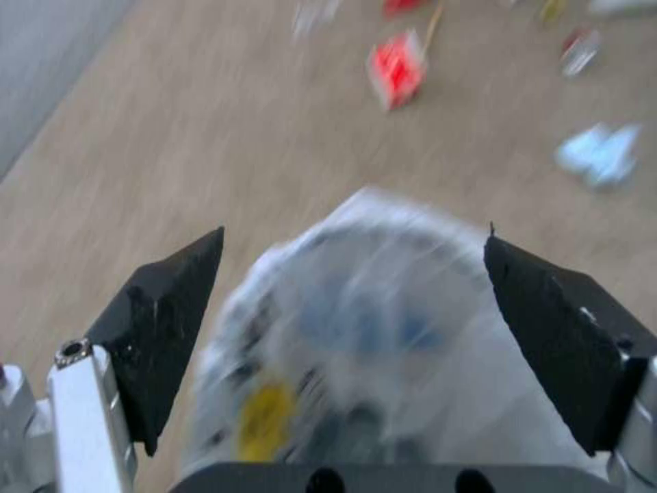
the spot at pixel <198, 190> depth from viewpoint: 60.3 cm
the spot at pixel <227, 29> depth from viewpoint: 84.1 cm
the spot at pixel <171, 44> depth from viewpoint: 82.3 cm
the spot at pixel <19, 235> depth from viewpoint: 57.5 cm
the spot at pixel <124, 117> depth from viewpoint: 70.6 cm
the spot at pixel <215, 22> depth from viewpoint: 86.0 cm
